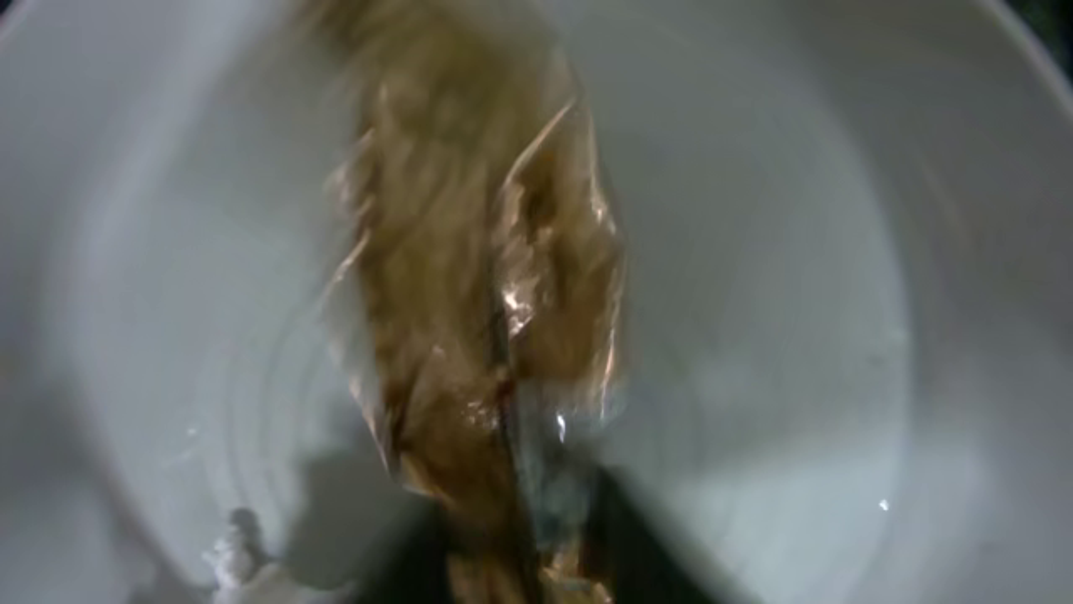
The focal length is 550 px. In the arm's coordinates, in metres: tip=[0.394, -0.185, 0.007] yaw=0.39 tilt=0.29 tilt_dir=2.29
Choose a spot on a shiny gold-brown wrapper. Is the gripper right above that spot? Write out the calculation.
Shiny gold-brown wrapper: pixel (487, 302)
Where the gripper would land: (532, 496)
Offset right in the image ≈ -0.007 m
Offset up in the image ≈ 0.034 m
Image right, in the arm's axes = (cos(yaw), sin(yaw)) = (cos(0.39), sin(0.39)) = (0.925, 0.380)
Image up, in the arm's axes = (-sin(yaw), cos(yaw)) = (-0.380, 0.925)
Move = offset right × image right + offset up × image up = -0.007 × (0.925, 0.380) + 0.034 × (-0.380, 0.925) = (-0.019, 0.029) m
Goal = tip + move = (0.394, -0.185) + (-0.019, 0.029) = (0.375, -0.156) m
Distance to move = √((-0.019)² + 0.029²) = 0.035 m
Lined up (within 0.02 m)? 0.035 ≥ 0.02, so no
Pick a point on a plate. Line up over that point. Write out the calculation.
Plate: pixel (805, 252)
Where the gripper would land: (532, 496)
Offset right in the image ≈ 0.045 m
Offset up in the image ≈ 0.042 m
Image right, in the arm's axes = (cos(yaw), sin(yaw)) = (cos(0.39), sin(0.39)) = (0.925, 0.380)
Image up, in the arm's axes = (-sin(yaw), cos(yaw)) = (-0.380, 0.925)
Move = offset right × image right + offset up × image up = 0.045 × (0.925, 0.380) + 0.042 × (-0.380, 0.925) = (0.026, 0.056) m
Goal = tip + move = (0.394, -0.185) + (0.026, 0.056) = (0.420, -0.129) m
Distance to move = √(0.026² + 0.056²) = 0.062 m
Lined up before the move (within 0.02 m)? 0.062 ≥ 0.02, so no
